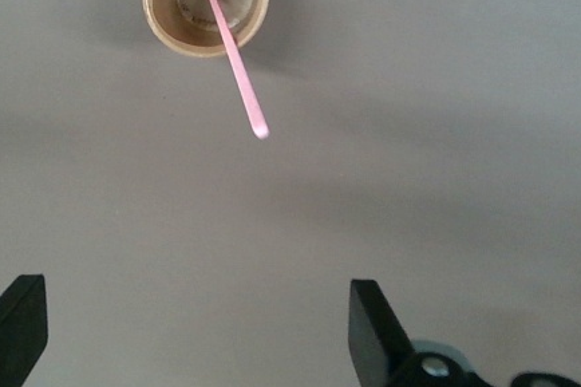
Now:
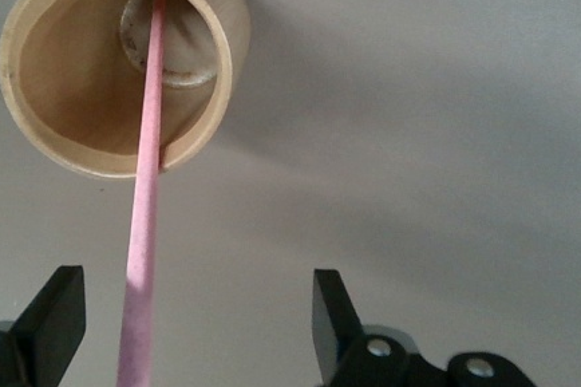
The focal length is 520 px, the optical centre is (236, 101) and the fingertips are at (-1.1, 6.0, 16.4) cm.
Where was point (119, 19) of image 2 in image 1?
out of view
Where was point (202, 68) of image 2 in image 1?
[233, 17]
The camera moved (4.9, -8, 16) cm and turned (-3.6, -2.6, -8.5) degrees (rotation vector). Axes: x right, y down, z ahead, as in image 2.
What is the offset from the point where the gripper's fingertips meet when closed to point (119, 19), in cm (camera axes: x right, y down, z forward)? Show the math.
In image 1: out of view, so can't triangulate
Depth ≈ 28.8 cm
Right of the camera = (x − centre x) × depth ÷ focal length = (119 − 236) × 28.8 ÷ 520 = -6.5 cm
Down from the camera = (y − centre y) × depth ÷ focal length = (19 − 101) × 28.8 ÷ 520 = -4.5 cm
From the fingertips = (right, down, depth) − fingertips = (-6.5, -4.5, 28.8) − (-1.1, 6.0, 16.4) = (-5.4, -10.5, 12.4) cm
Between the fingers? no
